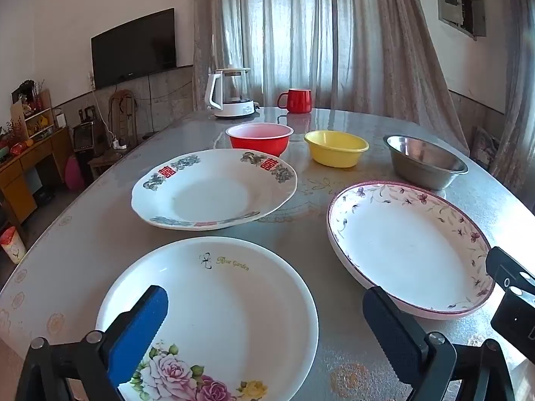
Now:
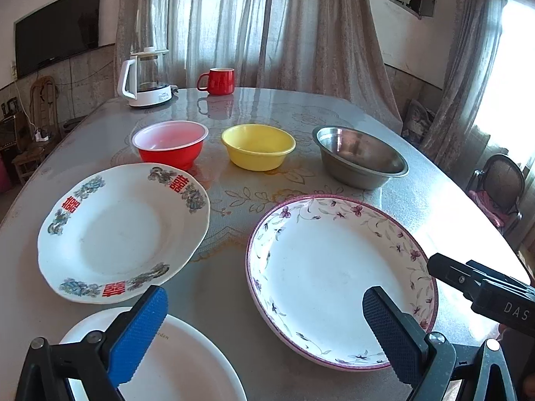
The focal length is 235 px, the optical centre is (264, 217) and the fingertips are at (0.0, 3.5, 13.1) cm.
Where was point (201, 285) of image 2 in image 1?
[285, 238]
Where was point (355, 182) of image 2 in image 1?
[422, 180]
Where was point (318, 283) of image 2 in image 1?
[389, 249]
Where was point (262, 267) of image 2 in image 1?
[340, 228]
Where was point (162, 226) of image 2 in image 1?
[251, 196]
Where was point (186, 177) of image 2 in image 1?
[275, 159]
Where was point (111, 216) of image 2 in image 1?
[203, 186]
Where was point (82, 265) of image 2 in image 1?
[172, 214]
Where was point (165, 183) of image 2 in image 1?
[256, 164]
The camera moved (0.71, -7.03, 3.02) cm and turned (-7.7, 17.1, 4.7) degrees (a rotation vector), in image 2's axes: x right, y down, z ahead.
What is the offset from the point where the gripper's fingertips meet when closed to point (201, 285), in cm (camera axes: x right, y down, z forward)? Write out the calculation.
Match in image 1: (285, 238)
Lens distortion: small
Without the rotation = (285, 238) rotated by (7.7, -17.1, -4.7) degrees = (214, 207)
Shift in y = 207 − 285 = -78 px
Pixels from centre = 207 − 217 = -10 px
Depth = (focal length × move down − pixels from centre × move ahead) / shift = (235 × (-7.03) − (-10) × 3.02) / (-78) = (-1652.05 − (-30.2)) / (-78) = -1621.85 / (-78) = 20.8 cm
Right of the camera ≈ -5.9 cm
Down from the camera ≈ 6.4 cm
Offset = (right, down, depth) − fingertips = (-5.9, 6.4, 20.8) − (0.0, 3.5, 13.1) = (-5.9, 2.9, 7.7) cm
If I closed now, would that point be between the fingertips? no
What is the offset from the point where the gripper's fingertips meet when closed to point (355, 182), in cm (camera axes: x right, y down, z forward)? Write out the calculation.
Match in image 1: (422, 180)
Lens distortion: too large to triangulate
Estimated depth ≈ 33.9 cm
Right of the camera ≈ 14.0 cm
Down from the camera ≈ -5.5 cm
Offset = (right, down, depth) − fingertips = (14.0, -5.5, 33.9) − (0.0, 3.5, 13.1) = (14.0, -9.0, 20.8) cm
If I closed now, would that point be between the fingertips? no
